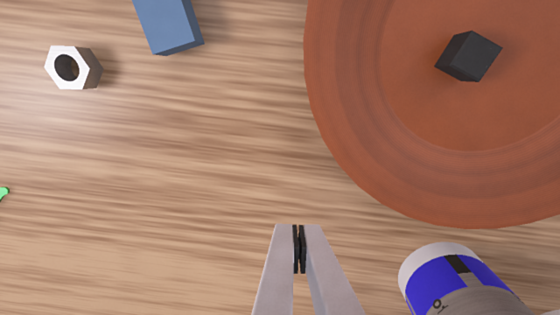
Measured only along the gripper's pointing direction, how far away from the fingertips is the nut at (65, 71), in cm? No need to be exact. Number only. 8
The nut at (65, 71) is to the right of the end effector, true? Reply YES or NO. NO.
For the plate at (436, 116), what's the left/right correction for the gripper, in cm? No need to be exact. 9 to the right
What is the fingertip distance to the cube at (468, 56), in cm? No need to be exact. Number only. 13
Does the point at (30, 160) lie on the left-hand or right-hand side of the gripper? left
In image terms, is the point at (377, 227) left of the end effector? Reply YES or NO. NO.
